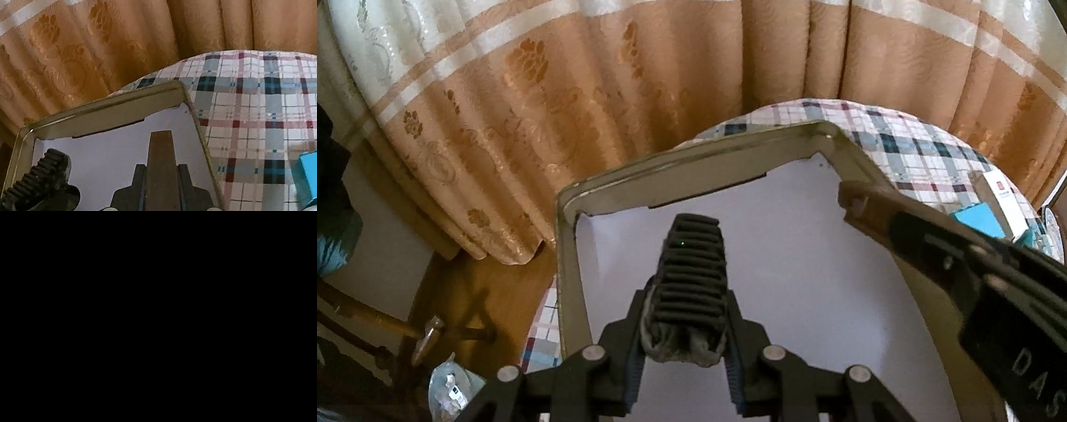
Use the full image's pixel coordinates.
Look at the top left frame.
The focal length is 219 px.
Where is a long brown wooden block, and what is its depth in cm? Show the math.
Pixel: (162, 182)
Endpoints: (145, 197), (179, 194)
Size in pixels = √((179 - 145)² + (197 - 194)²) = 34 px
Actual size ≈ 1.5 cm
Distance from the camera = focal length × actual size / size in pixels = 219 × 1.5 / 34 = 9.7 cm
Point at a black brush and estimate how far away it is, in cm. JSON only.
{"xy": [38, 177], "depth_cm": 14.6}
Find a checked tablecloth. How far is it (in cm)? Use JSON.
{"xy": [263, 101], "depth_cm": 22.5}
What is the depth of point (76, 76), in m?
0.557
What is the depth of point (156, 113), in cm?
23.5
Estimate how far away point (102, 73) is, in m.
0.438
